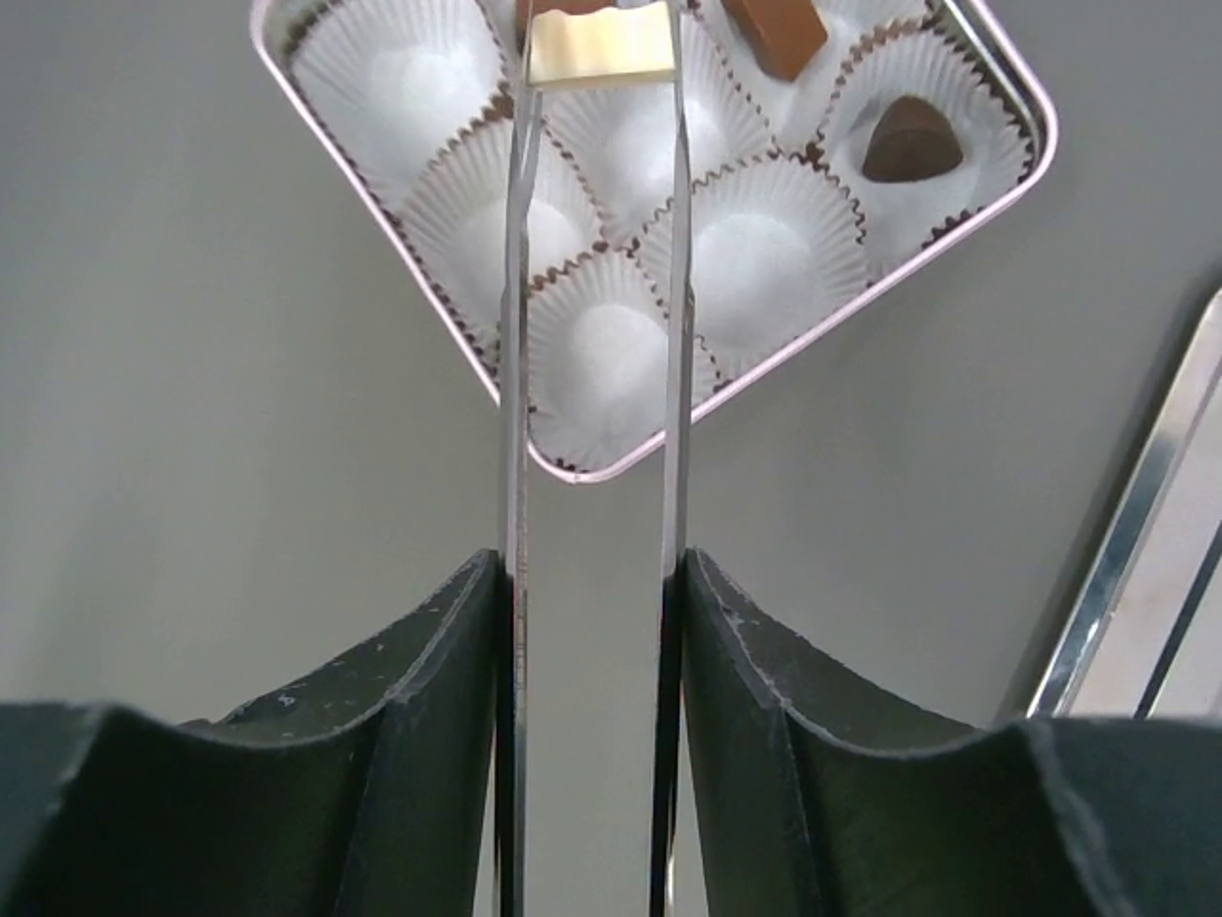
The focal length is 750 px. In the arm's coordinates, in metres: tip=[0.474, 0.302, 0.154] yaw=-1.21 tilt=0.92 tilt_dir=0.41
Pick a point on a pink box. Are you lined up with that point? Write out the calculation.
Pink box: pixel (575, 465)
Going straight down, the gripper lands at: (617, 537)
Error right in the image: about -0.011 m
Error up in the image: about 0.024 m
Image right, in the arm's axes = (cos(yaw), sin(yaw)) = (cos(-1.21), sin(-1.21)) = (0.353, -0.936)
Image up, in the arm's axes = (-sin(yaw), cos(yaw)) = (0.936, 0.353)
Move = error right * image right + error up * image up = -0.011 * (0.353, -0.936) + 0.024 * (0.936, 0.353) = (0.019, 0.019) m
Goal = tip + move = (0.474, 0.302) + (0.019, 0.019) = (0.493, 0.321) m
Distance to move = sqrt(0.019^2 + 0.019^2) = 0.027 m
Lined up (within 0.02 m)? 0.027 >= 0.02, so no
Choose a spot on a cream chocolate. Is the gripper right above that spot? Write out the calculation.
Cream chocolate: pixel (596, 46)
Going straight down, the gripper lands at: (617, 537)
Error right in the image: about 0.002 m
Error up in the image: about 0.090 m
Image right, in the arm's axes = (cos(yaw), sin(yaw)) = (cos(-1.21), sin(-1.21)) = (0.353, -0.936)
Image up, in the arm's axes = (-sin(yaw), cos(yaw)) = (0.936, 0.353)
Move = error right * image right + error up * image up = 0.002 * (0.353, -0.936) + 0.090 * (0.936, 0.353) = (0.085, 0.030) m
Goal = tip + move = (0.474, 0.302) + (0.085, 0.030) = (0.559, 0.332) m
Distance to move = sqrt(0.085^2 + 0.030^2) = 0.090 m
Lined up (within 0.02 m)? 0.090 >= 0.02, so no
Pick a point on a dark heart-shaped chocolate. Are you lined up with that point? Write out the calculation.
Dark heart-shaped chocolate: pixel (911, 144)
Going straight down, the gripper lands at: (617, 537)
Error right in the image: about 0.096 m
Error up in the image: about 0.129 m
Image right, in the arm's axes = (cos(yaw), sin(yaw)) = (cos(-1.21), sin(-1.21)) = (0.353, -0.936)
Image up, in the arm's axes = (-sin(yaw), cos(yaw)) = (0.936, 0.353)
Move = error right * image right + error up * image up = 0.096 * (0.353, -0.936) + 0.129 * (0.936, 0.353) = (0.155, -0.044) m
Goal = tip + move = (0.474, 0.302) + (0.155, -0.044) = (0.629, 0.258) m
Distance to move = sqrt(0.155^2 + (-0.044)^2) = 0.161 m
Lined up (within 0.02 m)? 0.161 >= 0.02, so no
